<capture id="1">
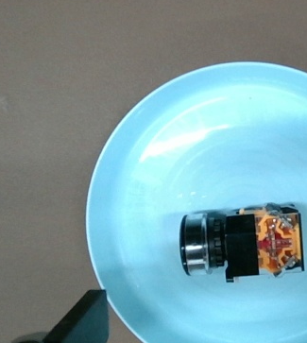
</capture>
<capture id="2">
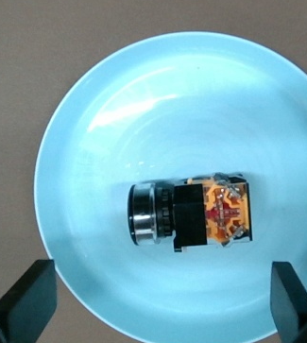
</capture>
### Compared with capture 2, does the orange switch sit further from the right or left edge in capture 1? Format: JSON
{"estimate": "left"}

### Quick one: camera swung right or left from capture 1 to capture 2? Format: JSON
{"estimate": "right"}

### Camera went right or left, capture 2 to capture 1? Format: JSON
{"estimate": "left"}

